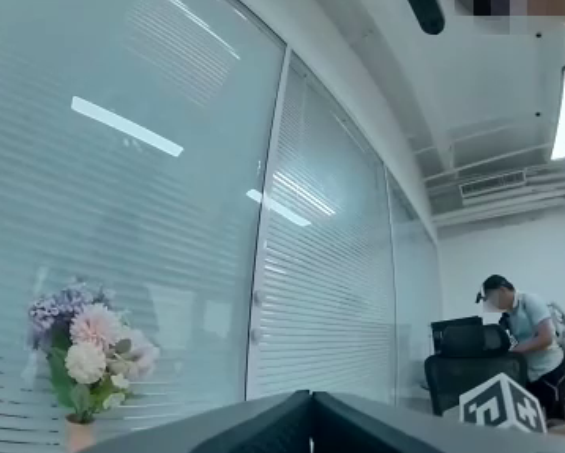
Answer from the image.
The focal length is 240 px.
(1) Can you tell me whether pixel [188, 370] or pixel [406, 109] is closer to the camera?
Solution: pixel [188, 370]
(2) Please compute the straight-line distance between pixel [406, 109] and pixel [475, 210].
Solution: about 1.71 meters
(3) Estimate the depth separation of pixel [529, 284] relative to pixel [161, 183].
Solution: about 1.61 meters
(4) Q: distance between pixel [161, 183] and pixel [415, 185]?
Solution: about 2.96 meters
